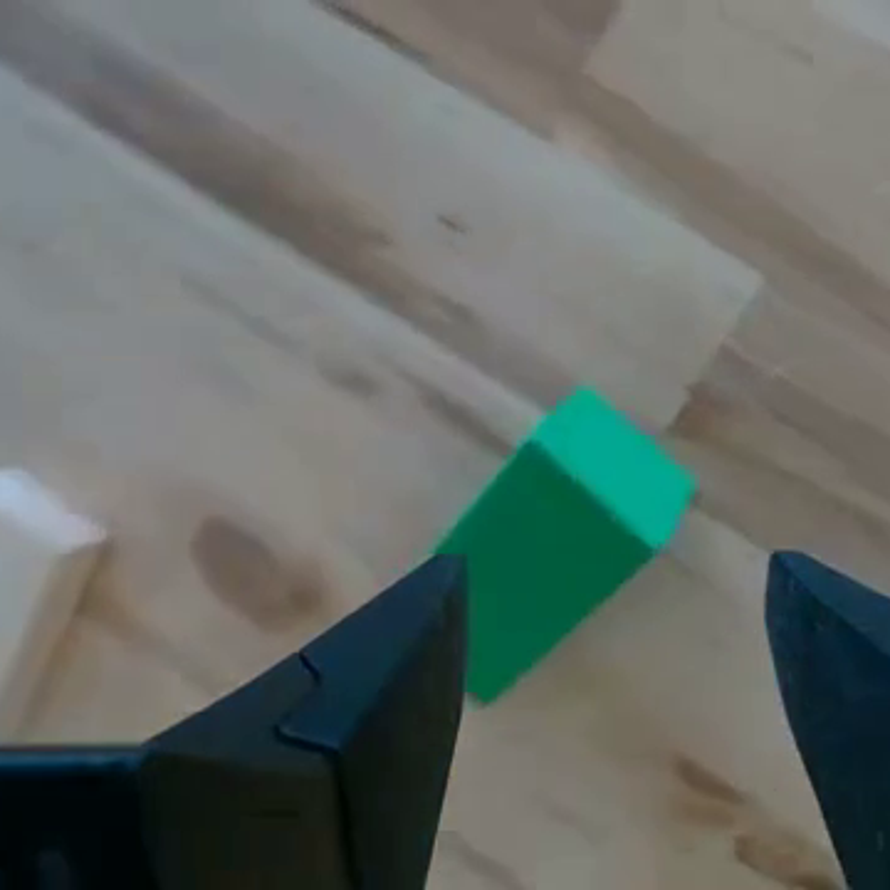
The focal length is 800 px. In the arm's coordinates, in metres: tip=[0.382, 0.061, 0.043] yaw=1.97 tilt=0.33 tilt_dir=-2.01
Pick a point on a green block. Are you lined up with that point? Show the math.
Green block: pixel (572, 517)
Going straight down, the gripper lands at: (653, 536)
Offset right in the image: about -0.014 m
Offset up in the image: about 0.003 m
Image right, in the arm's axes = (cos(yaw), sin(yaw)) = (cos(1.97), sin(1.97)) = (-0.389, 0.921)
Image up, in the arm's axes = (-sin(yaw), cos(yaw)) = (-0.921, -0.389)
Move = offset right * image right + offset up * image up = -0.014 * (-0.389, 0.921) + 0.003 * (-0.921, -0.389) = (0.003, -0.014) m
Target = tip + move = (0.382, 0.061) + (0.003, -0.014) = (0.385, 0.047) m
Distance to move = sqrt(0.003^2 + (-0.014)^2) = 0.014 m
Lined up (within 0.02 m)? 0.014 < 0.02, so yes
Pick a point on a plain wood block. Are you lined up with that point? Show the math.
Plain wood block: pixel (6, 559)
Going straight down, the gripper lands at: (653, 536)
Offset right in the image: about -0.138 m
Offset up in the image: about -0.012 m
Image right, in the arm's axes = (cos(yaw), sin(yaw)) = (cos(1.97), sin(1.97)) = (-0.389, 0.921)
Image up, in the arm's axes = (-sin(yaw), cos(yaw)) = (-0.921, -0.389)
Move = offset right * image right + offset up * image up = -0.138 * (-0.389, 0.921) + (-0.012) * (-0.921, -0.389) = (0.065, -0.122) m
Target = tip + move = (0.382, 0.061) + (0.065, -0.122) = (0.447, -0.061) m
Distance to move = sqrt(0.065^2 + (-0.122)^2) = 0.138 m
Lined up (within 0.02 m)? 0.138 >= 0.02, so no
